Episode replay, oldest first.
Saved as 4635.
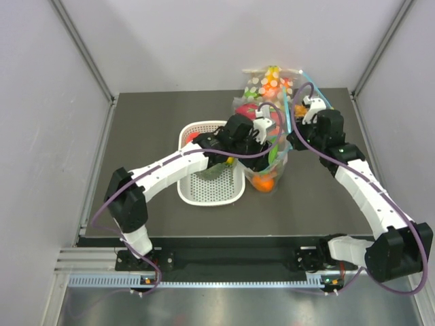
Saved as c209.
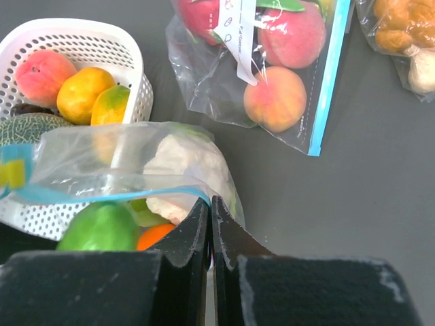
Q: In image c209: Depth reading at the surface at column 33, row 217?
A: Looks like 15.6 inches.
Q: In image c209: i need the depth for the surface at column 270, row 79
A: 11.4 inches or so.
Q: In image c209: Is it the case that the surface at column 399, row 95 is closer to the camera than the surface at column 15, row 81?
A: Yes
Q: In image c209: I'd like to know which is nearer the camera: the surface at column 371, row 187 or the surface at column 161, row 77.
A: The surface at column 371, row 187 is closer to the camera.
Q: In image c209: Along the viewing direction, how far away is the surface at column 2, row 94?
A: Roughly 15.3 inches from the viewpoint.
